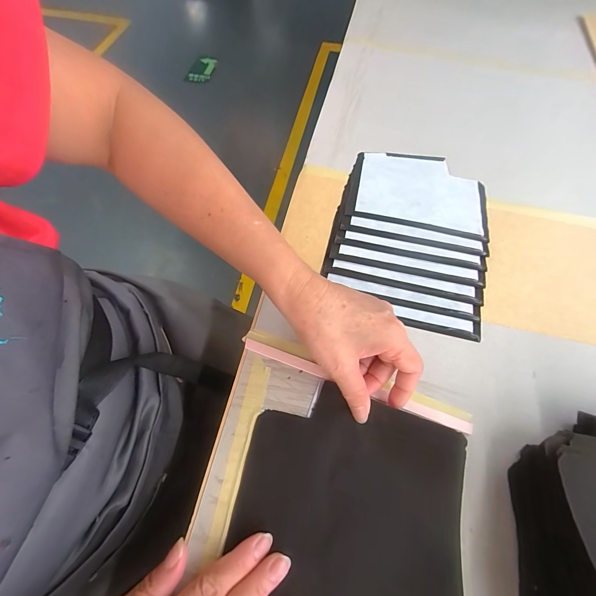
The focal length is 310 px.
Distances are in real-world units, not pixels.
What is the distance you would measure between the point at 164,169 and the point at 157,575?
0.948ft

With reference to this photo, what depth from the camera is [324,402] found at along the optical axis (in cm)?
28.4

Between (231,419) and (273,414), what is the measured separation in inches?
1.46

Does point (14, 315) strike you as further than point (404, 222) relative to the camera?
No

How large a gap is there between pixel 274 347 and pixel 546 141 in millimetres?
663

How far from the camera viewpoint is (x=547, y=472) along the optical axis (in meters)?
0.233

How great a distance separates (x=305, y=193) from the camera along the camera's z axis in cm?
40.6

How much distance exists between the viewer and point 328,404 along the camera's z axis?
28.3 centimetres

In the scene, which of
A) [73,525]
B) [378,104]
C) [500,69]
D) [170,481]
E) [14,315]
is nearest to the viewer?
[14,315]

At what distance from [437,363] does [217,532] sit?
0.777 feet

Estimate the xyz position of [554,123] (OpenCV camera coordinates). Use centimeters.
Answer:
(46.0, -31.3, 56.4)

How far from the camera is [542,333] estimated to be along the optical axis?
1.055 ft

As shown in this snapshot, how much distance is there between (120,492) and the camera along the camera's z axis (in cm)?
27.8

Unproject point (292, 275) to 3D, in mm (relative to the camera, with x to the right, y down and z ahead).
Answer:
(-4, -17, 237)

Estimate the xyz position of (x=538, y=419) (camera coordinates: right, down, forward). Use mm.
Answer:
(215, 109, 282)

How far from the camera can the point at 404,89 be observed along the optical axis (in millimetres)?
630

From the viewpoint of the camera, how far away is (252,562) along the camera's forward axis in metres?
0.220

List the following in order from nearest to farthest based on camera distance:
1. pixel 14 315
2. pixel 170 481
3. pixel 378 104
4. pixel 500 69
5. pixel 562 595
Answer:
pixel 14 315 < pixel 562 595 < pixel 170 481 < pixel 500 69 < pixel 378 104

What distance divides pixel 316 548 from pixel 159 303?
308 mm

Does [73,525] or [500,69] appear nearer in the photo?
[73,525]

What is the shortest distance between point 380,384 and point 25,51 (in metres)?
0.332

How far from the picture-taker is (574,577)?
0.203 meters

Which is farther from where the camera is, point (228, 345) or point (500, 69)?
point (500, 69)
